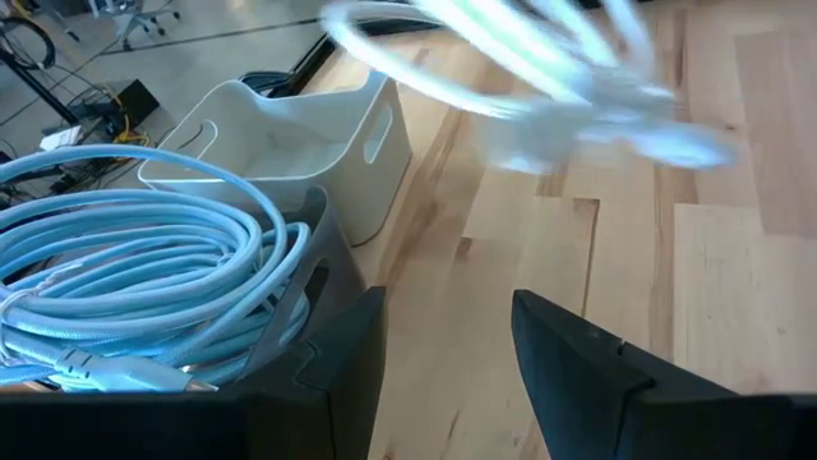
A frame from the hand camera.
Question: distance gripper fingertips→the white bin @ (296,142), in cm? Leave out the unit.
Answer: 36.6

